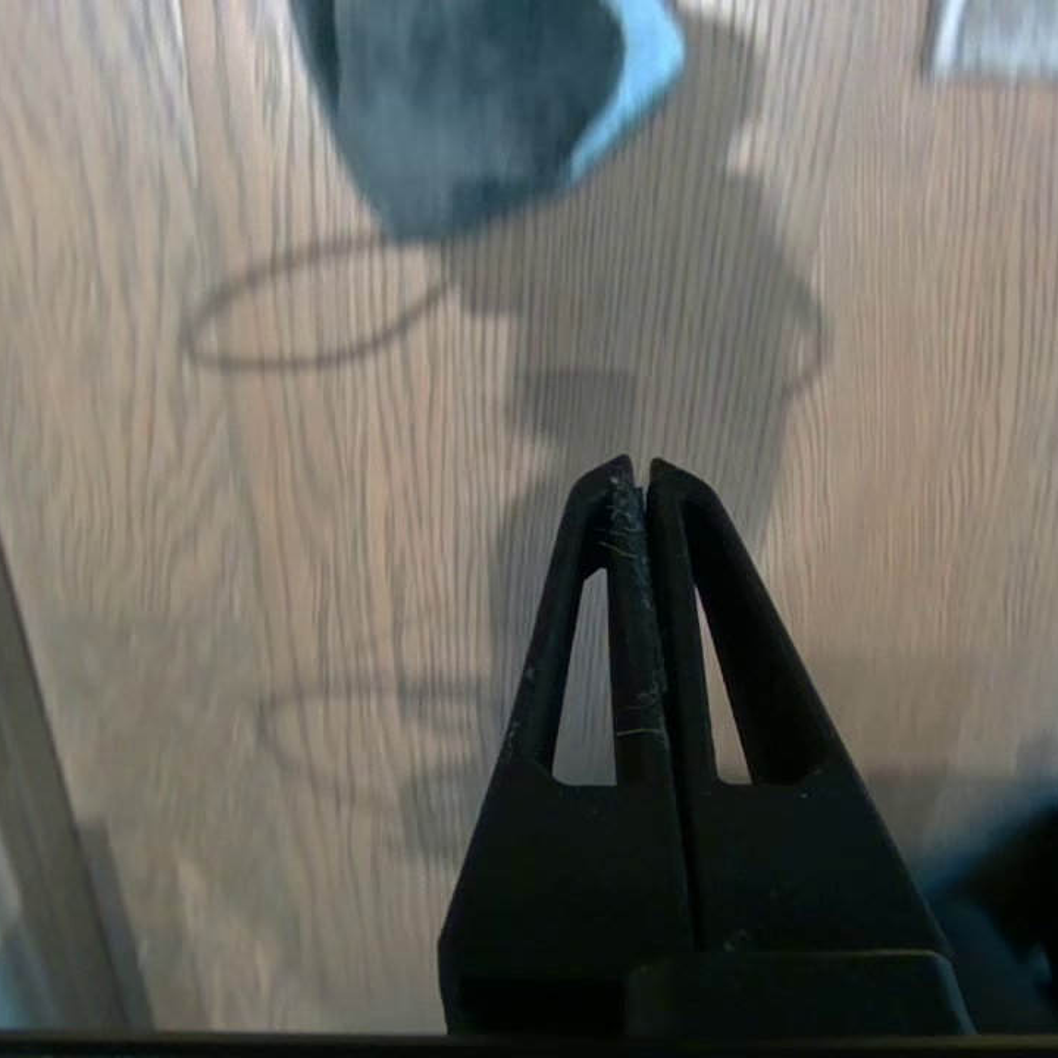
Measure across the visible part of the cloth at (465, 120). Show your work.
True size ≈ 12.0 cm
Opposite edges: (328, 120), (644, 120)
Size in the image = 644 − 328 = 316 px
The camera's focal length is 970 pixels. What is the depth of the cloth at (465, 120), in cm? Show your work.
Depth = focal length × true size ÷ size in the image = 970 × 12.0 ÷ 316 = 36.8 cm
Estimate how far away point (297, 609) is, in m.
0.49
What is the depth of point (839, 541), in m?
0.48
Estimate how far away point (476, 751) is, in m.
0.54
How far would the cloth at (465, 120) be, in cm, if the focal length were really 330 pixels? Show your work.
Depth = focal length × true size ÷ size in the image = 330 × 12.0 ÷ 316 = 12.5 cm
